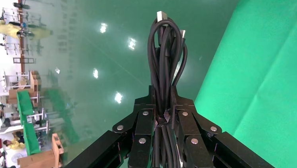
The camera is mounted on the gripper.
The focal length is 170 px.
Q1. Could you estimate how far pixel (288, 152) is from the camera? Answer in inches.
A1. About 12.0in

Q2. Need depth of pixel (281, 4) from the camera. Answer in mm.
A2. About 290mm

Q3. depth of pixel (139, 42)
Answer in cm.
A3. About 57.6cm

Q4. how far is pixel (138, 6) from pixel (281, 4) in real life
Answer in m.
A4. About 0.392m

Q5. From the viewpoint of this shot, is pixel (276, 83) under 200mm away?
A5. No

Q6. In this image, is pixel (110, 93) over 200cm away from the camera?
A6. No

